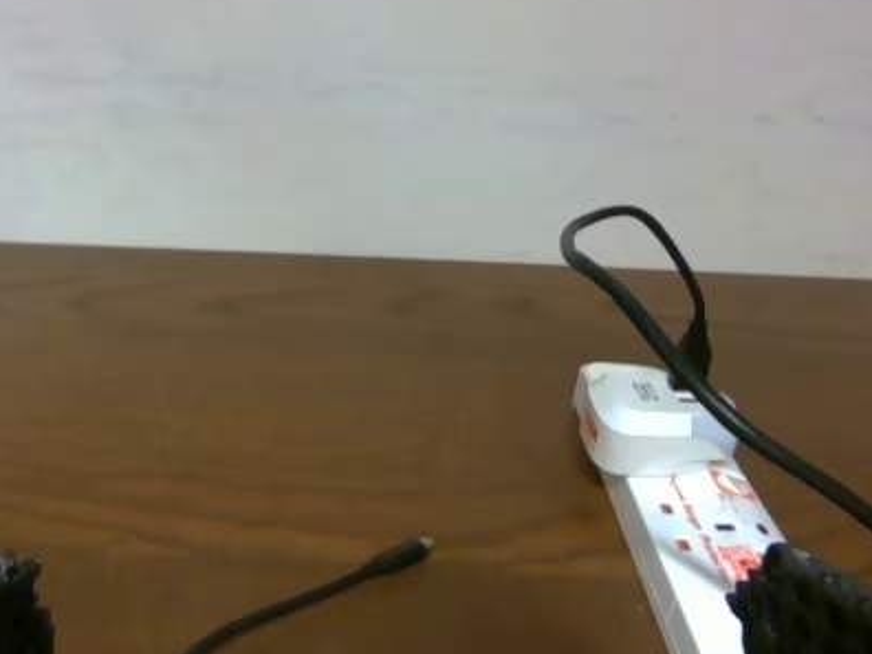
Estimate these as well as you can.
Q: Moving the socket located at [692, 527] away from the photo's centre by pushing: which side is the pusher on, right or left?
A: Left.
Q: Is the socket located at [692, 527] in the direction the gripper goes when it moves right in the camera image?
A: Yes.
